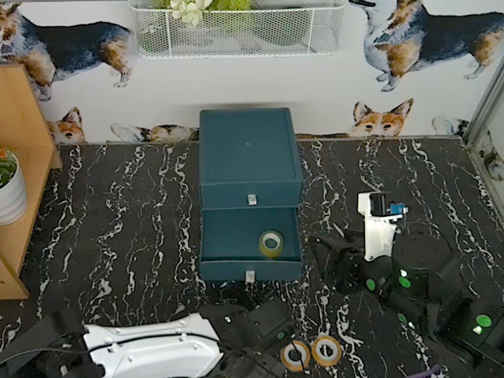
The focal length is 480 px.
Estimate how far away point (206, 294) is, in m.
0.972
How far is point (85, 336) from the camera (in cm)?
48.1
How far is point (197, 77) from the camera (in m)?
1.140
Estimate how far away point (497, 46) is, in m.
1.083
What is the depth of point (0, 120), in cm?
107.5
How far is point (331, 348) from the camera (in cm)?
89.7
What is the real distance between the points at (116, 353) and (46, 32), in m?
0.782
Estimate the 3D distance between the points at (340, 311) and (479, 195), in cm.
46.7
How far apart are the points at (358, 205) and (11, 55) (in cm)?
83.5
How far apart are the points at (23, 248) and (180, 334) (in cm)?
52.7
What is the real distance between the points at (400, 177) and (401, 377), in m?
0.489
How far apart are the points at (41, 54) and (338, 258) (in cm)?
79.6
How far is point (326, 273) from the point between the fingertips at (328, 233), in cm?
9.2
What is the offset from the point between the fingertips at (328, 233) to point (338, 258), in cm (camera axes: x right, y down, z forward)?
-0.7, 2.4, -9.2
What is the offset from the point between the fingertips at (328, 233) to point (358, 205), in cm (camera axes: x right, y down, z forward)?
2.3, -4.8, -8.3
